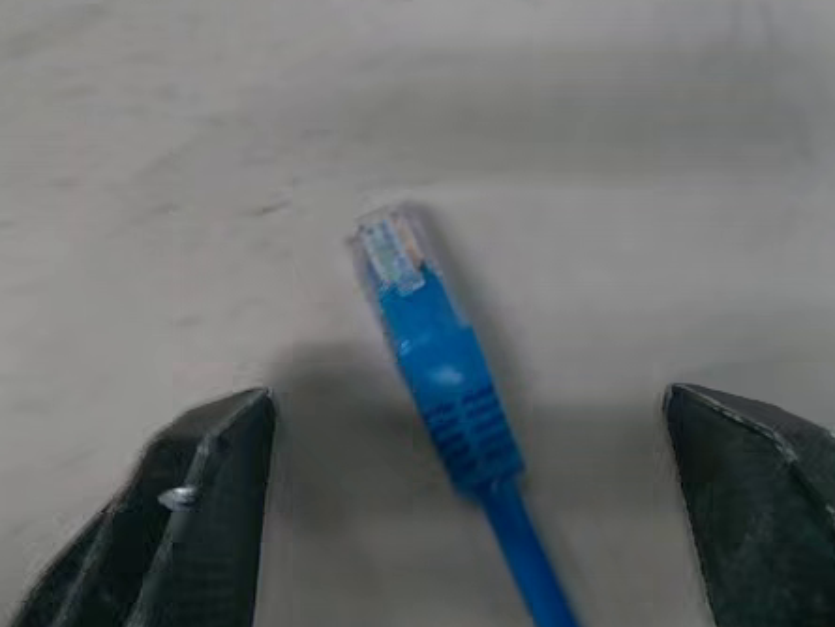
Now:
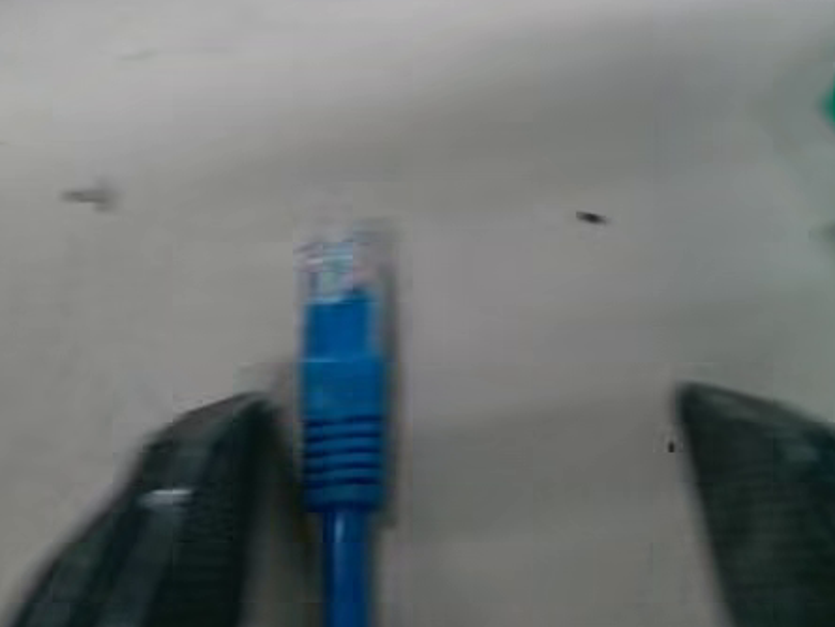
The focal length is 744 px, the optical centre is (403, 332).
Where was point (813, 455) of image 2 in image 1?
on the gripper
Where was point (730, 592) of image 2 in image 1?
on the gripper
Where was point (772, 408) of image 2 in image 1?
on the gripper
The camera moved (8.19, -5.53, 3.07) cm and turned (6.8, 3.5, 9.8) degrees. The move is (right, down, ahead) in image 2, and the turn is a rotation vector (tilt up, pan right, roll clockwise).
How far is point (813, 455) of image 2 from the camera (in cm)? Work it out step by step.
Match in image 1: it moves with the camera, so can't triangulate
Depth by eye ≈ 7.4 cm
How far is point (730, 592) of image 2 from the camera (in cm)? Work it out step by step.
Match in image 1: it moves with the camera, so can't triangulate
Depth by eye ≈ 8.2 cm
